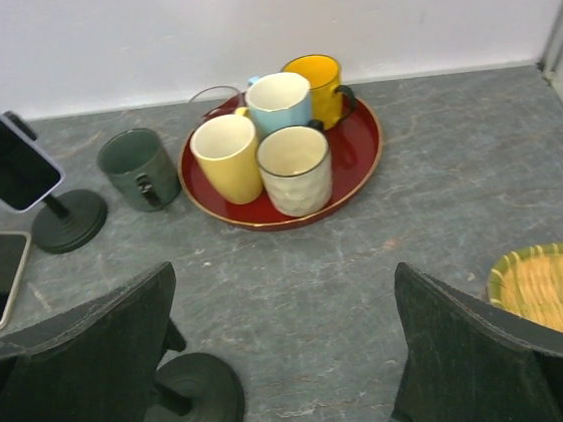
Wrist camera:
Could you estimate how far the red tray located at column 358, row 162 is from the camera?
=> 21.8 inches.
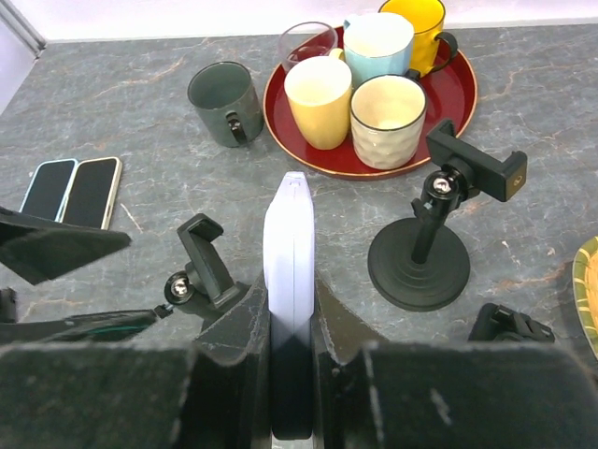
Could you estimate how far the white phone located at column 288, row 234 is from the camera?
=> 3.9 inches.
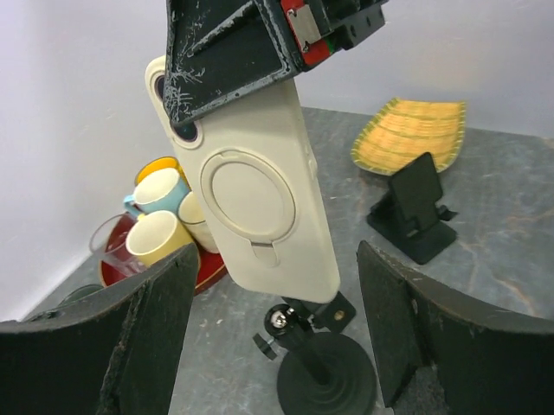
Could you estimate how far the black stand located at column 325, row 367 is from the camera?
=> 14.3 inches.
